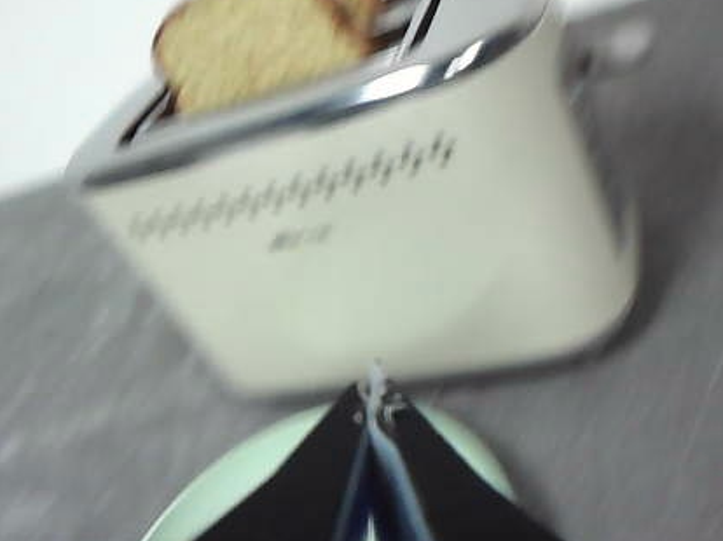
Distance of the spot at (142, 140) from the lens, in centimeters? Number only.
36.4
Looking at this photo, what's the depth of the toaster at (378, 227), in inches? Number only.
13.4
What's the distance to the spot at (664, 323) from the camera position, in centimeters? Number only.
38.5
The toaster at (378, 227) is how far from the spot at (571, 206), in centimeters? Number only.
8.3
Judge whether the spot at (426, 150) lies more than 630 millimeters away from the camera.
no
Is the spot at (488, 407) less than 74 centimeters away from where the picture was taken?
yes
